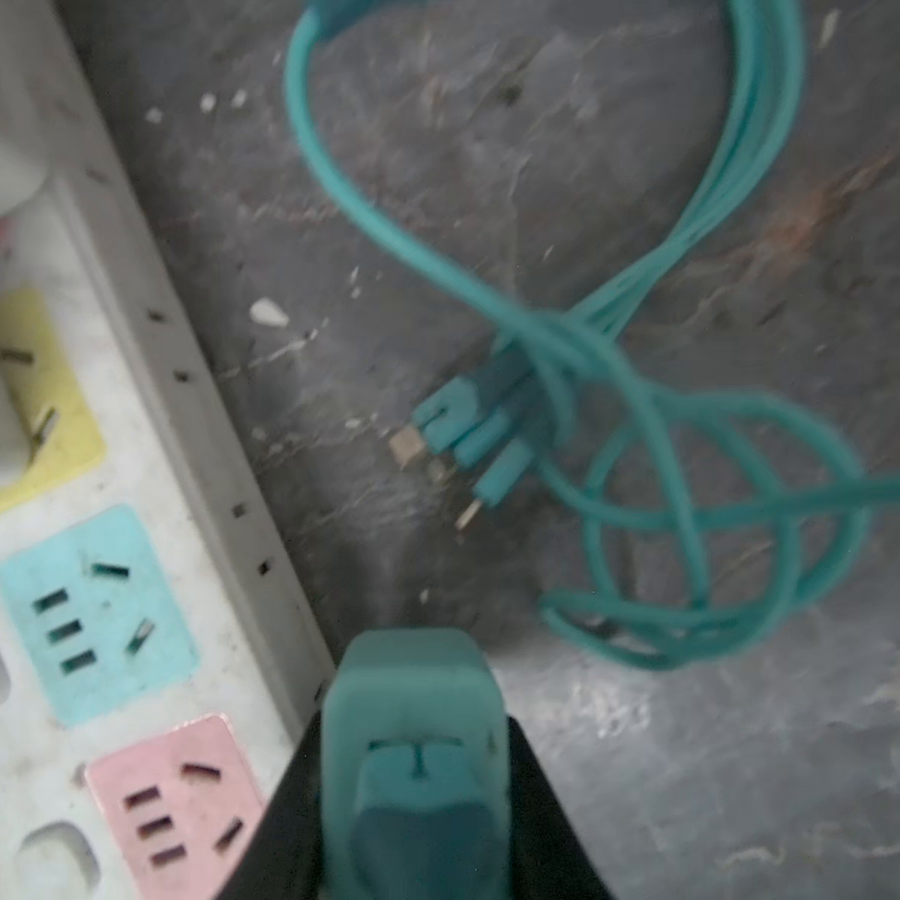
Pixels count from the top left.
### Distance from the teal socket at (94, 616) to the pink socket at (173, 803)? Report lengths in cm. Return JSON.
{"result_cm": 3.7}

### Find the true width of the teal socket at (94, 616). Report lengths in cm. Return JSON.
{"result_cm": 3.1}

